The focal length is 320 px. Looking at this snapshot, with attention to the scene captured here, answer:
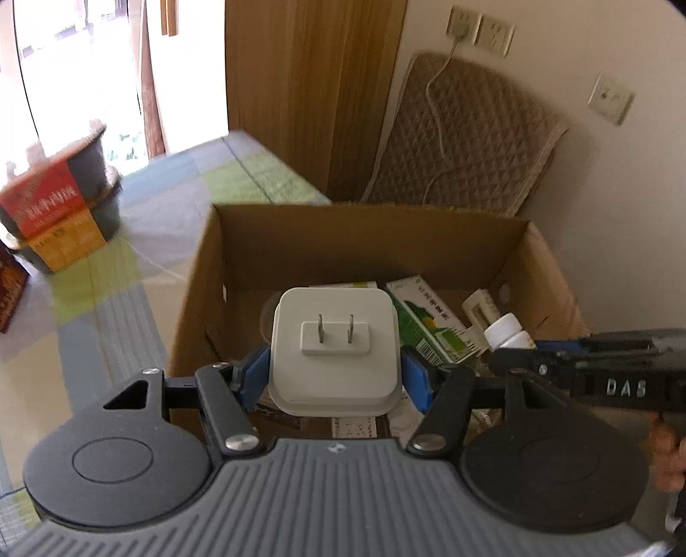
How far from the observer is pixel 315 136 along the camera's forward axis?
0.775 meters

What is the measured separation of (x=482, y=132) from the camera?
2.020 ft

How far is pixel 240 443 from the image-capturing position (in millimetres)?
61

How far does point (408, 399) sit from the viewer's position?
282mm

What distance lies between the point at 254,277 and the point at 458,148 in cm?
59.1

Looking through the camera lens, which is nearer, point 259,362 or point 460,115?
point 259,362

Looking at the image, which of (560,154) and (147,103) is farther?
(147,103)

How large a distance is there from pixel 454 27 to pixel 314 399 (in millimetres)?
834

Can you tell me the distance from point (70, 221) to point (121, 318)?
0.146m

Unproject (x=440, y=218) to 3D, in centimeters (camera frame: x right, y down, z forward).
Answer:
(10.1, -5.4, 29.7)

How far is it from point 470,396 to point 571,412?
3.0cm

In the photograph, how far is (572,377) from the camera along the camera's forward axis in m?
0.119

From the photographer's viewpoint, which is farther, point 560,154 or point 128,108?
point 128,108

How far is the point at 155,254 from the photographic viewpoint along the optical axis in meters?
0.382

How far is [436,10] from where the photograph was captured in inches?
22.30

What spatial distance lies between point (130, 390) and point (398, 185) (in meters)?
0.874

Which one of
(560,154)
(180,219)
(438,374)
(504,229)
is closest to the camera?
(438,374)

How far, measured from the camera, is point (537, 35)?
0.431 meters

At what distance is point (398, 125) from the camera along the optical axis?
77.8 centimetres

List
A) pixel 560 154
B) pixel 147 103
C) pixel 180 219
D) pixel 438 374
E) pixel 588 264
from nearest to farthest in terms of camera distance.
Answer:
pixel 438 374 < pixel 180 219 < pixel 560 154 < pixel 588 264 < pixel 147 103

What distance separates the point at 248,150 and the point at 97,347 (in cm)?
43.1

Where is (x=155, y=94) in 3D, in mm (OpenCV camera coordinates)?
(-751, -750, 1017)

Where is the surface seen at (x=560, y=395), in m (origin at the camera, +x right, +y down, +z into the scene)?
(0.065, 0.035, 0.071)
